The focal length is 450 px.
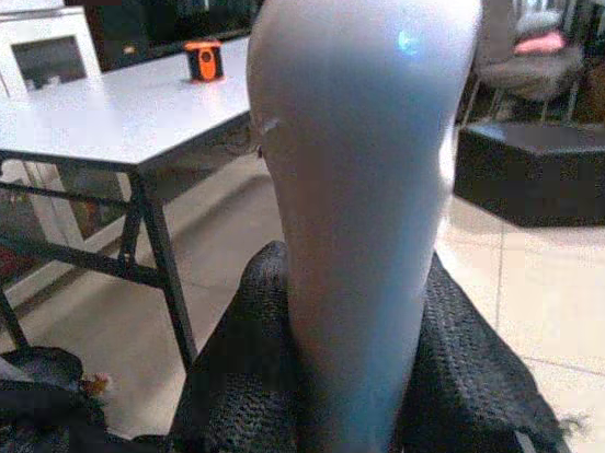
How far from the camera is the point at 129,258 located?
2.384 feet

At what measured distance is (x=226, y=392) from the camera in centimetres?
6.0

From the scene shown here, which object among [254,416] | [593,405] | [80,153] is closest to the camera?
[254,416]

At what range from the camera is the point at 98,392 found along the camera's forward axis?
98.3 cm

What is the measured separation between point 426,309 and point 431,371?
0.034 feet

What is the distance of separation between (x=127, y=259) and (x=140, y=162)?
0.859 ft

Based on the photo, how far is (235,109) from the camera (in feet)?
2.385

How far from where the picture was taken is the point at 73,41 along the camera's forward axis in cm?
136.7

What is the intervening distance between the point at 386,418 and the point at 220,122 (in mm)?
639

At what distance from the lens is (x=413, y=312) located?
62 mm

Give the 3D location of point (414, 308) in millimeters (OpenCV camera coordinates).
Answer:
(15, 11, 62)

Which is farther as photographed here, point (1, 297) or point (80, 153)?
point (1, 297)

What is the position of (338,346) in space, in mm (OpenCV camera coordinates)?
(5, 17, 62)

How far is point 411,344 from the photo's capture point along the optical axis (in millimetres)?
64

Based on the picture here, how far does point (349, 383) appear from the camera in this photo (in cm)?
6.2

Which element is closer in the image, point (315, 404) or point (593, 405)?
point (315, 404)
